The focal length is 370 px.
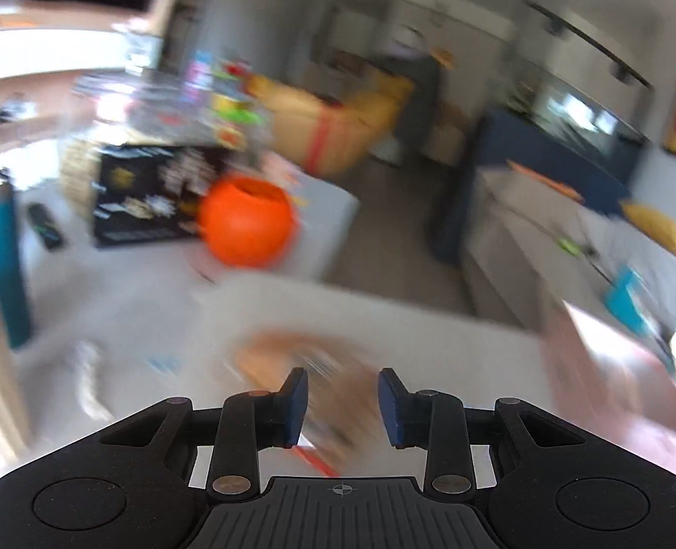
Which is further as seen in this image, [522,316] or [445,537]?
[522,316]

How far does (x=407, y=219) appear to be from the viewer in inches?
97.40

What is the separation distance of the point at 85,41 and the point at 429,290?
213.0cm

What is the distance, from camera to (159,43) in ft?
5.71

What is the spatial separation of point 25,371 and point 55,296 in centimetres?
13.2

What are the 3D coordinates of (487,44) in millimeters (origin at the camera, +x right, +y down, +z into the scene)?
(1934, -3016, 3903)

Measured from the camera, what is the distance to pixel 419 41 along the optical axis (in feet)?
14.08

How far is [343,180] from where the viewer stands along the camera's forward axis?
9.135ft

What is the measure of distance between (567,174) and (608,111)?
22.63 inches

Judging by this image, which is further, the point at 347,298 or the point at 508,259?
the point at 508,259

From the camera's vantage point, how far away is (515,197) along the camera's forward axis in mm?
1570

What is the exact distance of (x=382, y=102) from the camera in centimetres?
176.8

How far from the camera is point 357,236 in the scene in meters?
1.97

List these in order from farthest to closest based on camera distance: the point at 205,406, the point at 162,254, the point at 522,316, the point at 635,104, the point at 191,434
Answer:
1. the point at 635,104
2. the point at 522,316
3. the point at 162,254
4. the point at 205,406
5. the point at 191,434

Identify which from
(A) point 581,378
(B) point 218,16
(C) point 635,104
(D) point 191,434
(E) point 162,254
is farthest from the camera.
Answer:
(B) point 218,16

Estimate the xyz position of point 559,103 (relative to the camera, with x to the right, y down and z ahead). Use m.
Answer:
(1.235, -0.973, 1.662)

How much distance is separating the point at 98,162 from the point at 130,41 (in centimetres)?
176.4

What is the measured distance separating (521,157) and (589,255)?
0.60 metres

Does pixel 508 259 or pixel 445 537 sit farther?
pixel 508 259

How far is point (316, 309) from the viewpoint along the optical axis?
343mm

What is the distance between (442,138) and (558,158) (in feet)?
4.27

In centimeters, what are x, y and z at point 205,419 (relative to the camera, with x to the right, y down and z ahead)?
(-3.5, 3.8, 8.9)

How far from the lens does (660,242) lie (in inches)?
45.44
